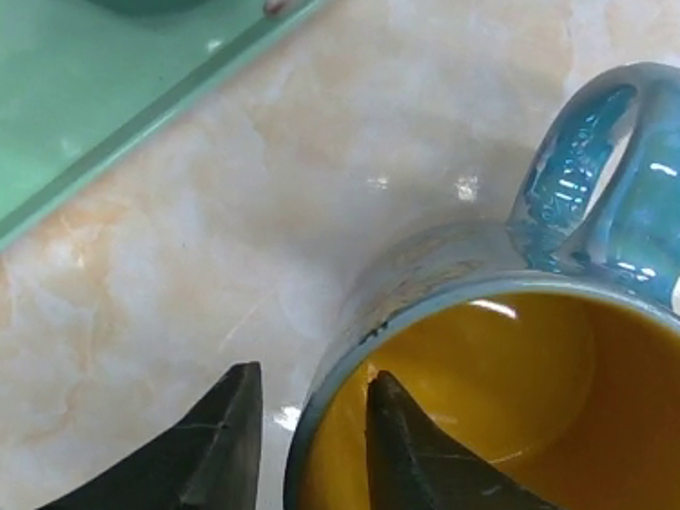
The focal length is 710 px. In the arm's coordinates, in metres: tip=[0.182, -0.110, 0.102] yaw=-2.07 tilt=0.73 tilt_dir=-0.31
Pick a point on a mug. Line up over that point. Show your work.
Mug: pixel (532, 333)
Where the gripper would land: (309, 390)
Offset right in the picture ≈ 0.055 m
Offset up in the picture ≈ -0.003 m
Picture right, in the arm's axes = (cos(yaw), sin(yaw)) = (cos(-2.07), sin(-2.07)) = (-0.479, -0.878)
Picture up, in the arm's axes = (-sin(yaw), cos(yaw)) = (0.878, -0.479)
Move = offset right × picture right + offset up × picture up = 0.055 × (-0.479, -0.878) + (-0.003) × (0.878, -0.479) = (-0.029, -0.047) m
Target = tip + move = (0.182, -0.110) + (-0.029, -0.047) = (0.153, -0.157) m
Length of the move = √((-0.029)² + (-0.047)²) = 0.055 m
Lined up already (within 0.02 m)? 0.055 ≥ 0.02, so no
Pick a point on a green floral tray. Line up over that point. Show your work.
Green floral tray: pixel (31, 69)
Where the gripper would land: (309, 390)
Offset right in the picture ≈ -0.107 m
Offset up in the picture ≈ 0.082 m
Picture right, in the arm's axes = (cos(yaw), sin(yaw)) = (cos(-2.07), sin(-2.07)) = (-0.479, -0.878)
Picture up, in the arm's axes = (-sin(yaw), cos(yaw)) = (0.878, -0.479)
Move = offset right × picture right + offset up × picture up = -0.107 × (-0.479, -0.878) + 0.082 × (0.878, -0.479) = (0.123, 0.055) m
Target = tip + move = (0.182, -0.110) + (0.123, 0.055) = (0.305, -0.055) m
Length of the move = √(0.123² + 0.055²) = 0.135 m
Lined up already (within 0.02 m)? 0.135 ≥ 0.02, so no
